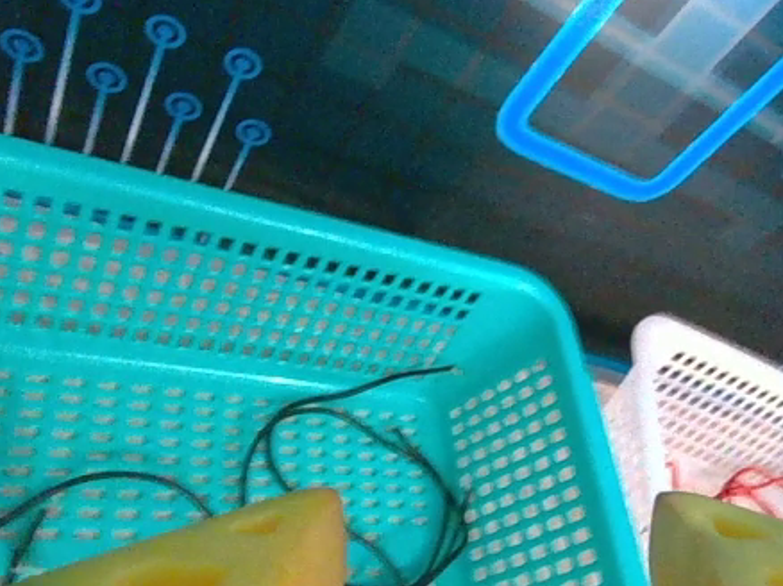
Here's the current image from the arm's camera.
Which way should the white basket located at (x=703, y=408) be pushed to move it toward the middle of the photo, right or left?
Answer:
left
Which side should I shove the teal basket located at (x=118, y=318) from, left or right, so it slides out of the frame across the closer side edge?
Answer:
right
